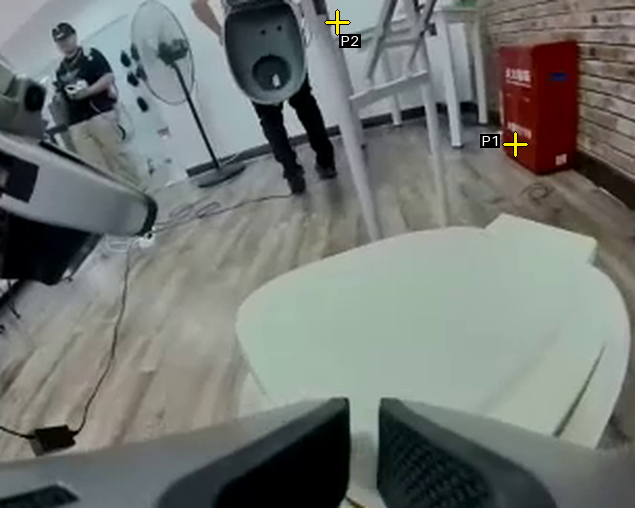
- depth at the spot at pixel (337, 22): 7 feet
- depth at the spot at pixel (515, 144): 4 feet
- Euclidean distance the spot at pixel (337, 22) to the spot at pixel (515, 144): 6 feet
